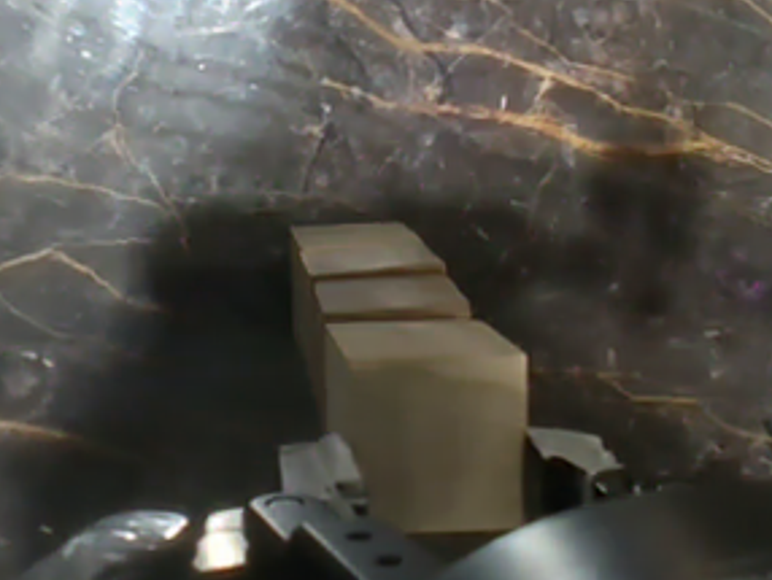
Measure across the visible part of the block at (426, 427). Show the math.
Physical span: about 3.5 cm
Edges: (426, 322), (426, 532)
Span in pixels = 532 - 322 = 210 px
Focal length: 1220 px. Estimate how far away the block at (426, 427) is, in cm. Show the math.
Depth = focal length * physical span / span in pixels = 1220 * 3.5 / 210 = 20.3 cm
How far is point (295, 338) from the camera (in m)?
0.32
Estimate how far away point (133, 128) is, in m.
0.32
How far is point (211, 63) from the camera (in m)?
0.31
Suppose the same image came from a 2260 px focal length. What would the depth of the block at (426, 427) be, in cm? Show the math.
Depth = focal length * physical span / span in pixels = 2260 * 3.5 / 210 = 37.7 cm
